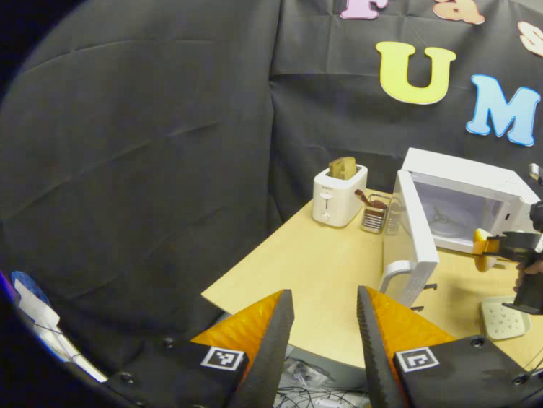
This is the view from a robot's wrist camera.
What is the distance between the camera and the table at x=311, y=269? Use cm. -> 58.9
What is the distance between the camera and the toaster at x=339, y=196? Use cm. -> 69.1
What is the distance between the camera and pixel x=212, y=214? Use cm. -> 95.2
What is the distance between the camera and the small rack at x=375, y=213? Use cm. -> 68.2
